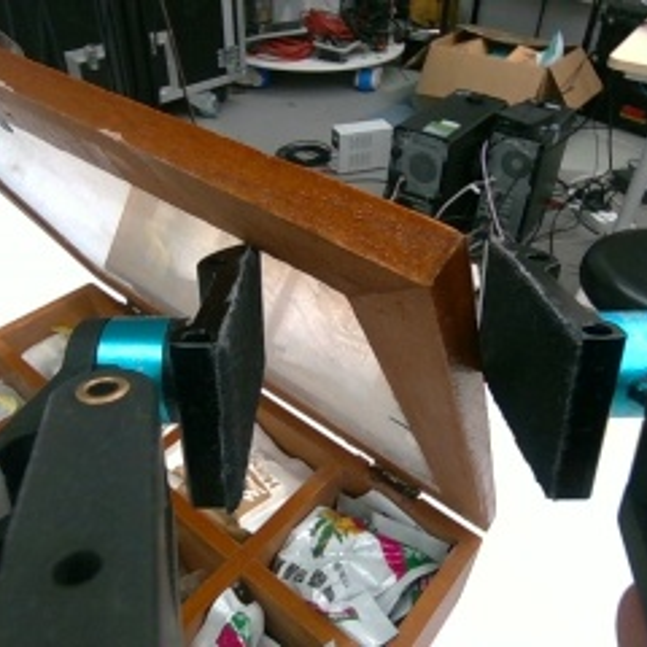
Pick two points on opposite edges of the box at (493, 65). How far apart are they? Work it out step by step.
Real size ≈ 68.2 cm
Edge pixels: (424, 59), (596, 74)
Apparent size = sqrt((596 - 424)^2 + (74 - 59)^2) = 173 px
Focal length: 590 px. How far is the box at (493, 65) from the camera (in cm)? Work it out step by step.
Depth = focal length * real size / apparent size = 590 * 68.2 / 173 = 232.6 cm
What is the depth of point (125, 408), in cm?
6.9
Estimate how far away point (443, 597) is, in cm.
20.7
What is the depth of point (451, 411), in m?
0.119
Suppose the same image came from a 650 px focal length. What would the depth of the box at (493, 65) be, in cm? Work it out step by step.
Depth = focal length * real size / apparent size = 650 * 68.2 / 173 = 256.2 cm
